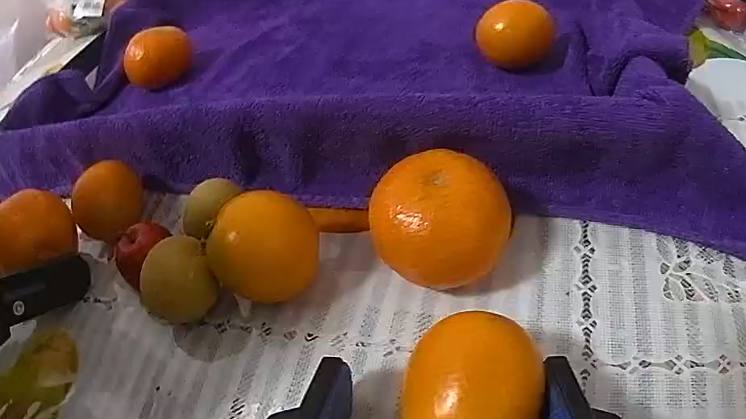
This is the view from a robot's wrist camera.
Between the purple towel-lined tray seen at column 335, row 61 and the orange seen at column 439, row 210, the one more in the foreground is the orange.
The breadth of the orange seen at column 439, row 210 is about 3.8 cm.
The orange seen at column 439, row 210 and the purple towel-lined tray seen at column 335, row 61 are 14.5 cm apart.
